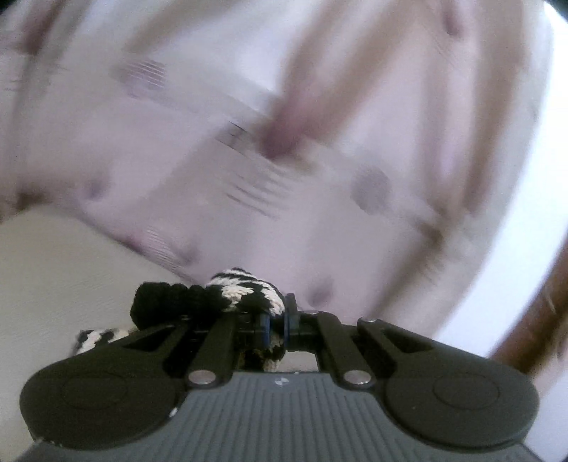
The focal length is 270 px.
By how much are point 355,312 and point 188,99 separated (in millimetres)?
519

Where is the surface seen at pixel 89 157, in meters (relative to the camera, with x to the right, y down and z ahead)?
(-0.334, -0.136, 0.344)

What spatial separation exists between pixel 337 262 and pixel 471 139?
350mm

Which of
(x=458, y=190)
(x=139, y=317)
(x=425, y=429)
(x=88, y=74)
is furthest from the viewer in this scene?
(x=458, y=190)

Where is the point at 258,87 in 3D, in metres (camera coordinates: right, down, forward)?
(-0.035, -0.202, 0.314)

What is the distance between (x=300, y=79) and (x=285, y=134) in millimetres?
78

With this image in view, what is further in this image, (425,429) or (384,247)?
(384,247)

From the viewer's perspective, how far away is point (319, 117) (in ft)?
1.05

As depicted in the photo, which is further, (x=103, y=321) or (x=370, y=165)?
(x=370, y=165)

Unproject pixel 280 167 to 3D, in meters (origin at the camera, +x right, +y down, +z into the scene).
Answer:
(-0.005, -0.100, 0.372)

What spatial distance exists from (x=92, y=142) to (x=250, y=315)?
0.43m

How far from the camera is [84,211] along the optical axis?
1.307ft

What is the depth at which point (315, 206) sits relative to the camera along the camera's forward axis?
42.0 centimetres

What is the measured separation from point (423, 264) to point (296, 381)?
49.2 centimetres

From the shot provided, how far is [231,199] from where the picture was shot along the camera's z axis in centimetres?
39.7

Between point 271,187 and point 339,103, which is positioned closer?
point 339,103

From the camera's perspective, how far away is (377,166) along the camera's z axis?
39.0 cm

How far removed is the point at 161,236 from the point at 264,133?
25.5 cm

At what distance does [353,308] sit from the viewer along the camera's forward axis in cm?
54.0

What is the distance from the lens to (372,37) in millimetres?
255

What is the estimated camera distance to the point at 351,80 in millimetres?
292

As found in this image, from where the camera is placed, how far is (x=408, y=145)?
1.216ft

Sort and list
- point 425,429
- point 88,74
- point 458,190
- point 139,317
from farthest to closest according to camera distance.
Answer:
point 458,190, point 88,74, point 139,317, point 425,429
